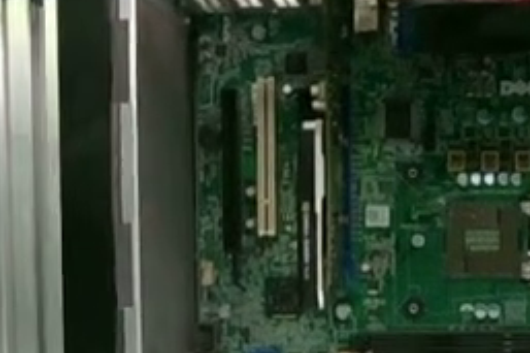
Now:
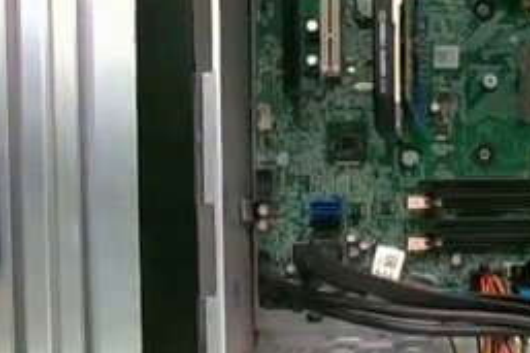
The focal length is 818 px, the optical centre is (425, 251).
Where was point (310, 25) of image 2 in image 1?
[248, 188]
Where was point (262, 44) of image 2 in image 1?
[205, 204]
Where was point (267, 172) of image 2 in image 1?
[208, 326]
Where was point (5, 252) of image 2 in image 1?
out of view
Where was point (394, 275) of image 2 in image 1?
out of view
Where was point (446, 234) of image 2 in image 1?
out of view
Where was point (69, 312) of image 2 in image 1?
out of view
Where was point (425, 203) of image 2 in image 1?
out of view
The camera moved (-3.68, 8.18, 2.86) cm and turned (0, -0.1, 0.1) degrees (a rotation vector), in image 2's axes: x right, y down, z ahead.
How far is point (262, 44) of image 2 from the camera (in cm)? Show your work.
Same point in image 1: (205, 204)
Lens distortion: small
Without the rotation = (205, 204) rotated by (0, 0.1, -0.1) degrees = (206, 204)
Parallax in y = 204 − 44 = 160 px
Pixels from centre = 204 − 251 = -47 px
Depth = (focal length × move down − pixels from centre × move ahead) / parallax = (818 × 8.18 − (-47) × 2.86) / 160 = (6691.24 − (-134.42)) / 160 = 6825.66 / 160 = 42.7 cm
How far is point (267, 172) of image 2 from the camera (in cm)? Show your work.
Same point in image 1: (208, 326)
Lens distortion: small
Without the rotation = (208, 326) rotated by (0, 0.1, -0.1) degrees = (210, 326)
Parallax in y = 326 − 172 = 154 px
Pixels from centre = 326 − 251 = 75 px
Depth = (focal length × move down − pixels from centre × move ahead) / parallax = (818 × 8.18 − 75 × 2.86) / 154 = (6691.24 − 214.5) / 154 = 6476.74 / 154 = 42.1 cm
